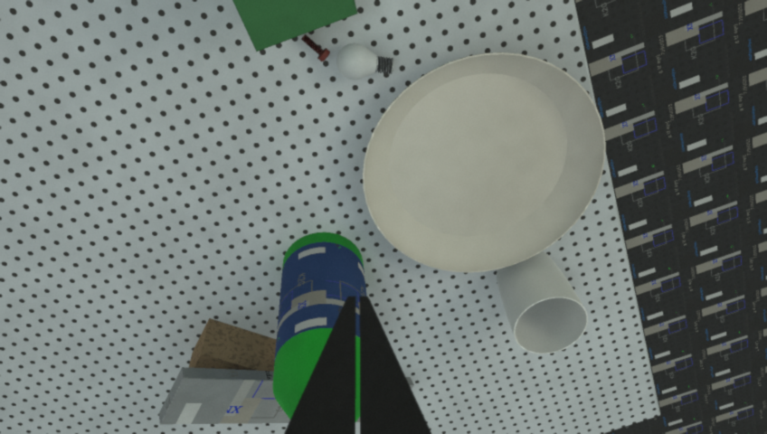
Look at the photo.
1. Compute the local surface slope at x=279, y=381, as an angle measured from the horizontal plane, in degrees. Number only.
62
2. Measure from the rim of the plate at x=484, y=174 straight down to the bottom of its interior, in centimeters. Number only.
2.2
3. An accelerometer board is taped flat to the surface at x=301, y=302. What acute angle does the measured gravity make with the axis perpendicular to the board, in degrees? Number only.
90
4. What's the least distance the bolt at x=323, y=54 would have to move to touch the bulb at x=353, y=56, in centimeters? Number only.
0.6
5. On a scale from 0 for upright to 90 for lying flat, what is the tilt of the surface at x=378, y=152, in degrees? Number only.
50
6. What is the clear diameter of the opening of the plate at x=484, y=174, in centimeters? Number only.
18.5
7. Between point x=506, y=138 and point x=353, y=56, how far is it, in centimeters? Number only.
14.2
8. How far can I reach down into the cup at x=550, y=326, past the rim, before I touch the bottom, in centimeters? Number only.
7.0
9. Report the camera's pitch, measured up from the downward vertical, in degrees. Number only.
32
